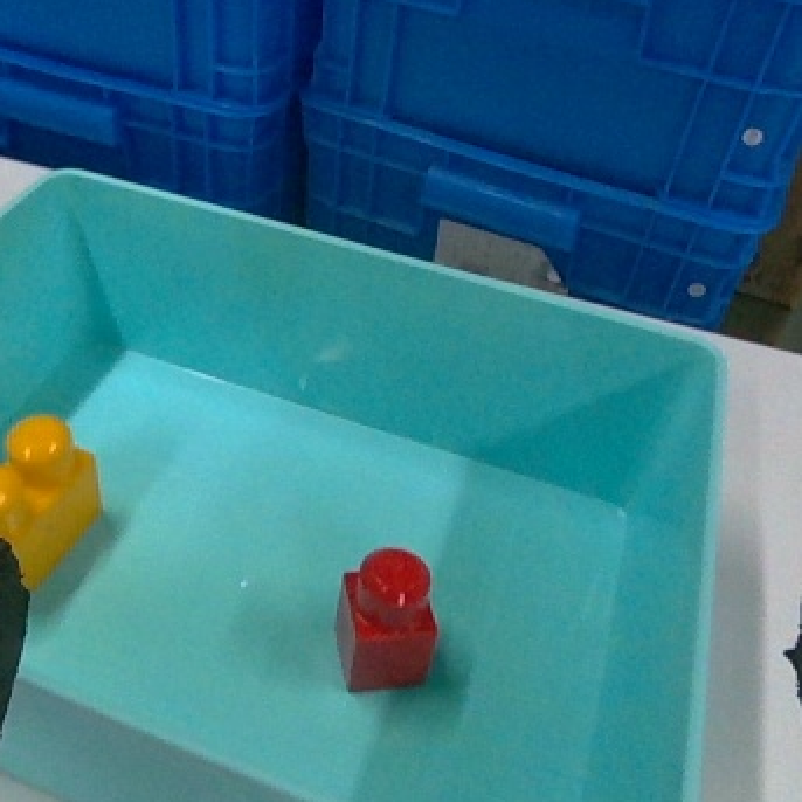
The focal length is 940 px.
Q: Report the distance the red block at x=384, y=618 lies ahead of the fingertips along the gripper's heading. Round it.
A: That'd be 0.17 m.
